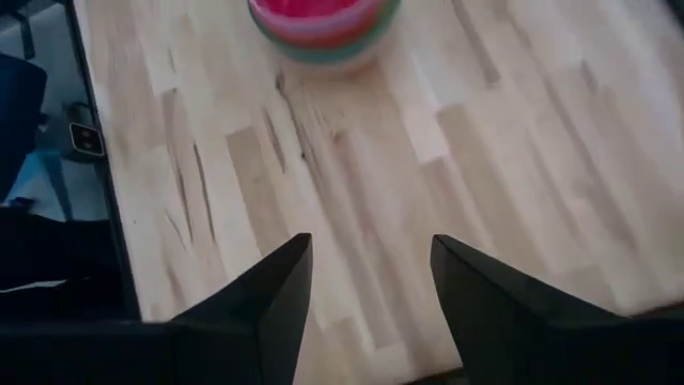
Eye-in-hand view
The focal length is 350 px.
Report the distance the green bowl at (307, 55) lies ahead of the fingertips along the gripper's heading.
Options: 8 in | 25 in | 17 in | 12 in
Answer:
12 in
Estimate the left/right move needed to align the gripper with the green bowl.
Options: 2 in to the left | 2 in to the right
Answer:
2 in to the left
